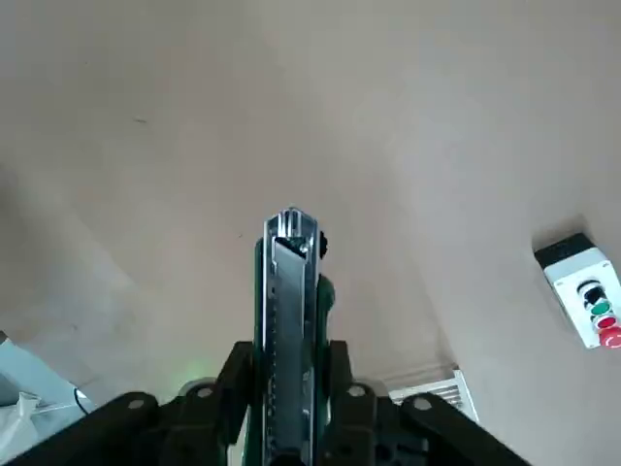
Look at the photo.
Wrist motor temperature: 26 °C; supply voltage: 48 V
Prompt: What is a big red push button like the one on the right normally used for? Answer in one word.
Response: Stopping

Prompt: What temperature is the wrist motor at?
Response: The wrist motor is at 26 °C.

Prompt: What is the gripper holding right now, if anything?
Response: It is holding a utility knife with a silver and green body.

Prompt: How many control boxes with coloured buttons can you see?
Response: Just one

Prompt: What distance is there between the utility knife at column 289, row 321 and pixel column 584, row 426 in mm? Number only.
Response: 963

